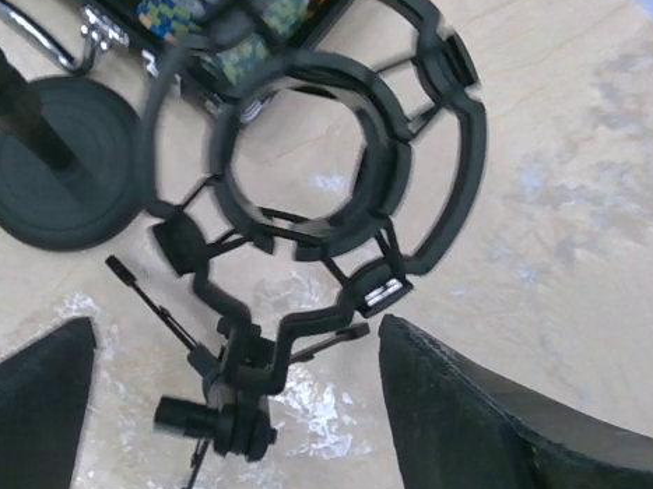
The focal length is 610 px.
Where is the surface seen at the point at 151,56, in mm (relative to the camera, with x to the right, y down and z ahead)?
(-102, -110, 345)

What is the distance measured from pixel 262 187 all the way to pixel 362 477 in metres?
0.193

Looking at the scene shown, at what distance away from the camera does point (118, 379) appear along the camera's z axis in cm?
35.8

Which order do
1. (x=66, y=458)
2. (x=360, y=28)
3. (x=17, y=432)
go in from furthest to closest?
(x=360, y=28)
(x=66, y=458)
(x=17, y=432)

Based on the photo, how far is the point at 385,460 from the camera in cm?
38.8

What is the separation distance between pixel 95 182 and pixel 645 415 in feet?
1.262

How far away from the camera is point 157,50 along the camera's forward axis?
343 millimetres

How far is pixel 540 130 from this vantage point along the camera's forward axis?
0.433 metres

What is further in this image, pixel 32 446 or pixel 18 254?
pixel 18 254

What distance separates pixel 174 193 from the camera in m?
0.377

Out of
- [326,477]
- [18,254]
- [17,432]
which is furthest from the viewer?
[326,477]

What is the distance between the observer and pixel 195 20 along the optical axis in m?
0.356

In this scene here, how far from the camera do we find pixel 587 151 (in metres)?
0.439

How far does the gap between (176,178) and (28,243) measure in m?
0.100

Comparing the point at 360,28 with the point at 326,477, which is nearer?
the point at 326,477

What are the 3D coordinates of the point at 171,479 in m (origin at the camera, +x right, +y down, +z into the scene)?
(-0.095, 0.144, 0.359)

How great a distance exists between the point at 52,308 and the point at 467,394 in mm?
309

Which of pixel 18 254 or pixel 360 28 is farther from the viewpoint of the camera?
pixel 360 28

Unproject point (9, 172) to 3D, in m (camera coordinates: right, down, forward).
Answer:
(-0.190, -0.044, 0.342)

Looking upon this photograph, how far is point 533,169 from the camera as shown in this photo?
16.89 inches

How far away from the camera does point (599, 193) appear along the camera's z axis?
1.434ft

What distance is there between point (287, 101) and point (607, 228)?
0.231 metres
